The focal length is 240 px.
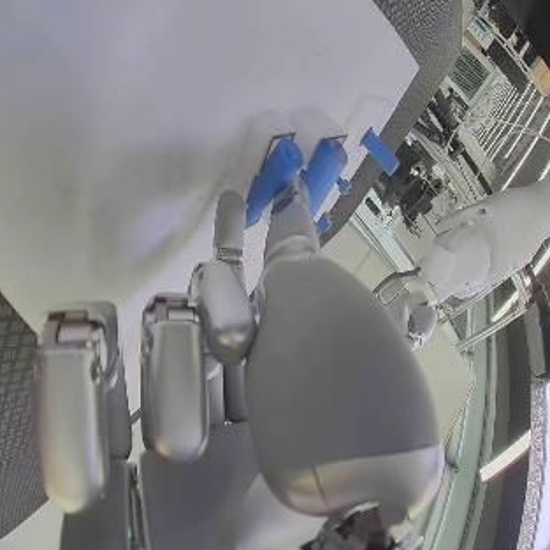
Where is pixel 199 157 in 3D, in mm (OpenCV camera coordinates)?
(-31, -39, 90)

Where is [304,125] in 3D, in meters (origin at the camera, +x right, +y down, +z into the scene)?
(0.016, -0.063, 0.116)

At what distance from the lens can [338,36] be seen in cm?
9.7

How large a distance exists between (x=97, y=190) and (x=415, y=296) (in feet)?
1.329

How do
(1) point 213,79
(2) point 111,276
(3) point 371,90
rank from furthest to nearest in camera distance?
(3) point 371,90 > (2) point 111,276 > (1) point 213,79

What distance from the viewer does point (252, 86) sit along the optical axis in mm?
85

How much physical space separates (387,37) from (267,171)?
13.4cm

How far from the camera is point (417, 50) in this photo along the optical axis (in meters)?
0.191

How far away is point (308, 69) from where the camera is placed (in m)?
0.101

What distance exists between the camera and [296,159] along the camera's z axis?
0.344 feet

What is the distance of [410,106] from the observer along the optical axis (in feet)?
1.113

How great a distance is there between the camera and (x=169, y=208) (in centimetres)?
9.6

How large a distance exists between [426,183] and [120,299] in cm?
203.9

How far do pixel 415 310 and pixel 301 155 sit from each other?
0.326m

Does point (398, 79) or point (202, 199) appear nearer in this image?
point (202, 199)

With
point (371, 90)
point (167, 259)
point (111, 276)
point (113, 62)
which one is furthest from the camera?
point (371, 90)

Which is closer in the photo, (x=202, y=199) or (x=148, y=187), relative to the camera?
(x=148, y=187)

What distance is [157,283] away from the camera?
0.127 metres

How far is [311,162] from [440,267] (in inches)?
12.07

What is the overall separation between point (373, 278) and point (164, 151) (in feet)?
4.288

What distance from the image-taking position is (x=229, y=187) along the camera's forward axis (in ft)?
0.395

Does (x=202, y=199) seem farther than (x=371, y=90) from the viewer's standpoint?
No

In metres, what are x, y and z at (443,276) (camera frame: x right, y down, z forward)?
(0.262, 0.001, 0.316)
